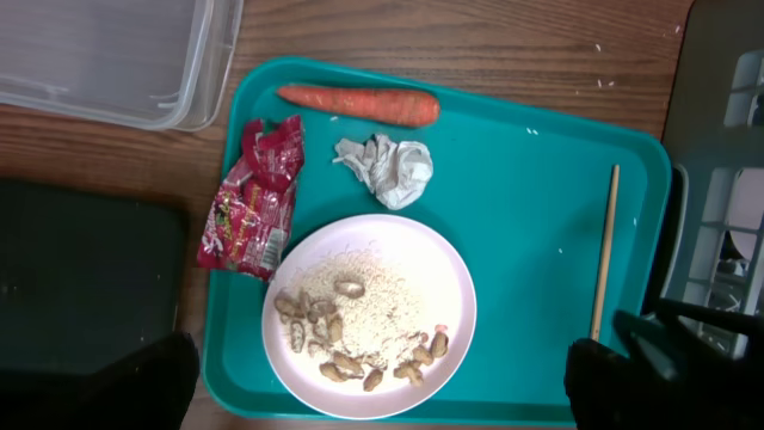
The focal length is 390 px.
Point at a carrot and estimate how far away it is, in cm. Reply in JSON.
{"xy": [407, 108], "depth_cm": 30.6}
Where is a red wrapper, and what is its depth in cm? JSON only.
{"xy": [247, 231], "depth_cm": 30.1}
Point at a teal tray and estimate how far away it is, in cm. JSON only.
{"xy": [513, 202], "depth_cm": 36.4}
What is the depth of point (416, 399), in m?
0.355
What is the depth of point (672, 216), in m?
0.372
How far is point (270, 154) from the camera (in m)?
0.284
